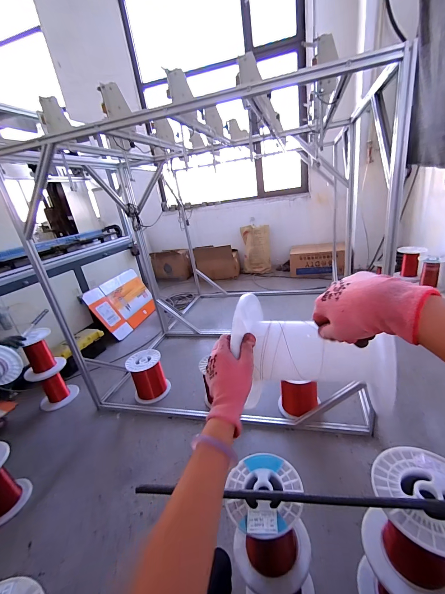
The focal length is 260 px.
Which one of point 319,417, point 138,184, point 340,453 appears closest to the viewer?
point 340,453

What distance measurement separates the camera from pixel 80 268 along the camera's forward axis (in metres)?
2.214

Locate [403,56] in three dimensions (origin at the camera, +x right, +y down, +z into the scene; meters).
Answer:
(0.446, -0.586, 0.630)

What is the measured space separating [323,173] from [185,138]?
1.119 m

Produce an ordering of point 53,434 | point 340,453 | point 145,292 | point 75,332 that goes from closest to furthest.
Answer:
point 340,453, point 53,434, point 75,332, point 145,292

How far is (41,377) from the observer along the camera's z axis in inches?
61.34

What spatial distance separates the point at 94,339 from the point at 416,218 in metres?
2.755

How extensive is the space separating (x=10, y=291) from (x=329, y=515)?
203.8cm

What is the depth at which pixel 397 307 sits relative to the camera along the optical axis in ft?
0.681

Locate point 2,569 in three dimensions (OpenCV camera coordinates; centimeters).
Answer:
(-74.6, 92.9, 90.0)

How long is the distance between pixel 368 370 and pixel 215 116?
1434 millimetres

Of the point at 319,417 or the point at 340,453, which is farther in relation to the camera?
the point at 319,417

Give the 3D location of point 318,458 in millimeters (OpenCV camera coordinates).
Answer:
(395, 662, 1025)

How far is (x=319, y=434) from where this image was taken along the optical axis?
111.5 cm

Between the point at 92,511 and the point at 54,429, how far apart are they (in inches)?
24.69

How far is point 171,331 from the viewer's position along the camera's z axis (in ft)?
7.179

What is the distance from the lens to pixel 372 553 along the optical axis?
573 mm

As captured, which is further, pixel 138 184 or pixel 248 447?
pixel 138 184

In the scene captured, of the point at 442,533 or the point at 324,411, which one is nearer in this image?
the point at 442,533

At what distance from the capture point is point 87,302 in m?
2.192

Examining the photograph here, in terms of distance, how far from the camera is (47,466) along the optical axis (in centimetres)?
127.1

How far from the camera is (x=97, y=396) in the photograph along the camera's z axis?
5.044 feet

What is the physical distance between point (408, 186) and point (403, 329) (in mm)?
2540
